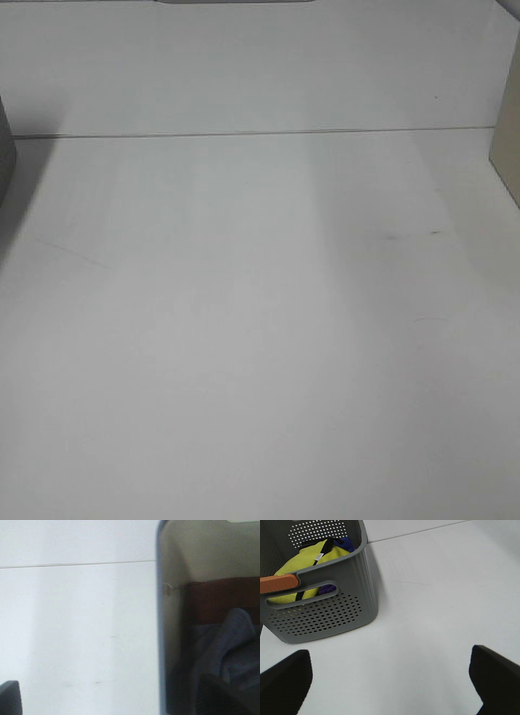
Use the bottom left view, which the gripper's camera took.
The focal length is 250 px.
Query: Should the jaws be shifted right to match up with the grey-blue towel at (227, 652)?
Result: yes
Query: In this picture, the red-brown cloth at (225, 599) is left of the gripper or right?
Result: Right, judging by the image.
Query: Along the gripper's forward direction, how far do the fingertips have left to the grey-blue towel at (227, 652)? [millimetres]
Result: About 243 millimetres.
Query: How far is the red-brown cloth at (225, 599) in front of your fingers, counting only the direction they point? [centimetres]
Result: I'd say 30 centimetres.
